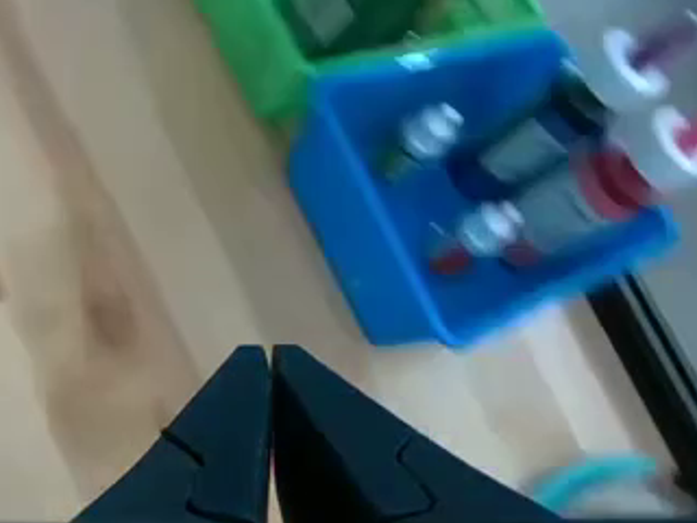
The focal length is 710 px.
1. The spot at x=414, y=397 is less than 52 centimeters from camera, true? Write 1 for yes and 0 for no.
1
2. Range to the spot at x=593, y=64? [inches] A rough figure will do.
12
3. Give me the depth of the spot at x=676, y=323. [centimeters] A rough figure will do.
184
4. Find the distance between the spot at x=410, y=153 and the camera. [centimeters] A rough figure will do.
33
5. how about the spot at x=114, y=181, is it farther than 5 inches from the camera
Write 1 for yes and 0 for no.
1
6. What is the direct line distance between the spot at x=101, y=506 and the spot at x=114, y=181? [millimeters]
233
